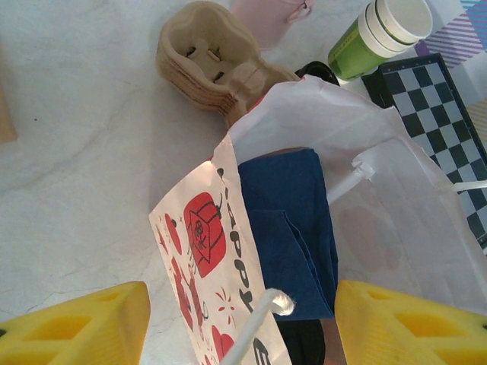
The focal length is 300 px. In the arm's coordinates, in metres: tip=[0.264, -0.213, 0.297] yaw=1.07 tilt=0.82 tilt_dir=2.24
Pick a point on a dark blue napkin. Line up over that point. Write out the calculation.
Dark blue napkin: at (283, 185)
Where the gripper would land: (147, 279)
Offset right in the picture ≈ 0.078 m
Offset up in the picture ≈ 0.070 m
Picture right, in the arm's axes = (cos(yaw), sin(yaw)) = (cos(1.07), sin(1.07)) = (0.480, 0.877)
Picture up, in the arm's axes = (-sin(yaw), cos(yaw)) = (-0.877, 0.480)
Move = offset right × picture right + offset up × picture up = 0.078 × (0.480, 0.877) + 0.070 × (-0.877, 0.480) = (-0.024, 0.102) m
New position = tip + move = (0.264, -0.213) + (-0.024, 0.102) = (0.240, -0.111) m
Distance to move = √((-0.024)² + 0.102²) = 0.105 m
Already lined up (within 0.02 m)? 0.105 ≥ 0.02, so no
